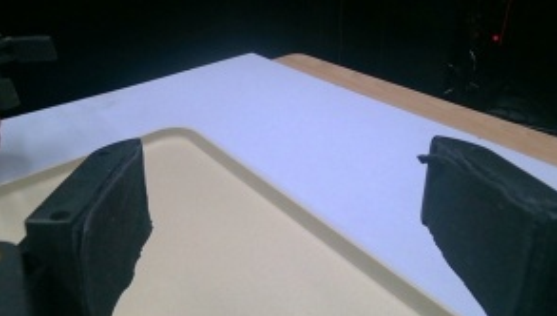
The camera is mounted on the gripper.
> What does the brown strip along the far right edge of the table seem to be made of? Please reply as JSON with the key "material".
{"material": "wood"}
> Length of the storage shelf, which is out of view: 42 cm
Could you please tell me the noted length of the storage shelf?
42 cm
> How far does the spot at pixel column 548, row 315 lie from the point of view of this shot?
2.9 inches.
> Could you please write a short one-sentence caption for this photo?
A robot gripper's dark jaws hover above a cream tray on a white-topped table.
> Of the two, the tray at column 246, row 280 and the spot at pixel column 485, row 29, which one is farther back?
The spot at pixel column 485, row 29.
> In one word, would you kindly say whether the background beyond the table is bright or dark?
Dark
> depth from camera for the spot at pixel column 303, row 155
16.6 inches.
